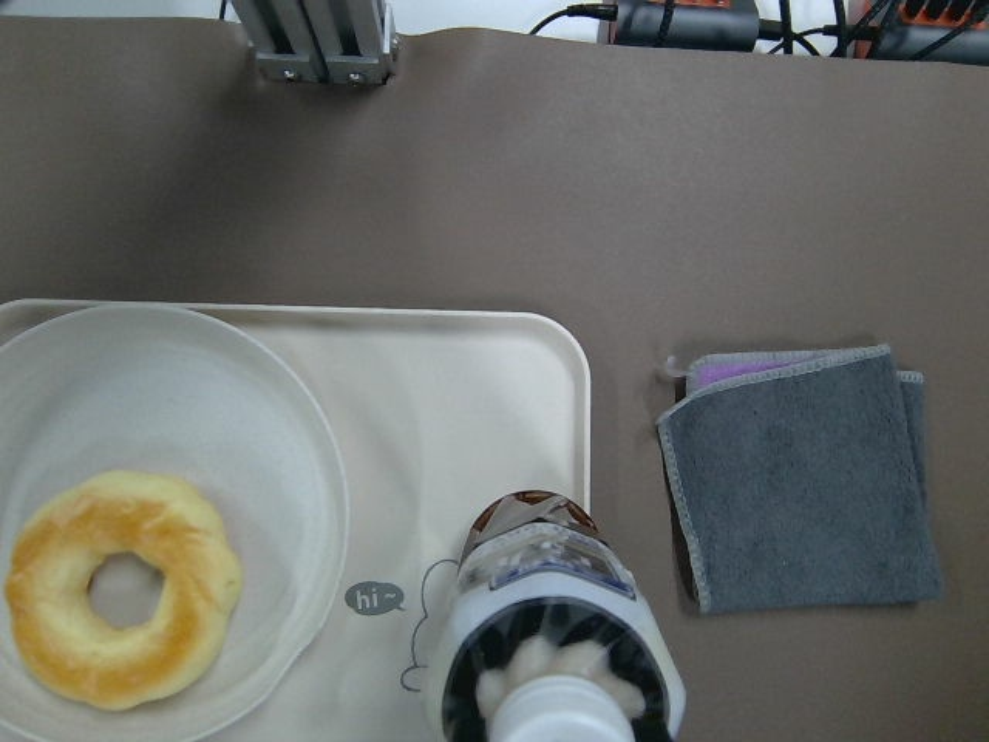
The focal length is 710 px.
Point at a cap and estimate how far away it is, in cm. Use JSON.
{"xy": [553, 707], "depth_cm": 17.0}
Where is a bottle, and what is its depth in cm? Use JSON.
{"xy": [523, 665], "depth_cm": 19.3}
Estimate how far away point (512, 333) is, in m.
0.37
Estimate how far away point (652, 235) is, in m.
0.38
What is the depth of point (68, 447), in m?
0.35
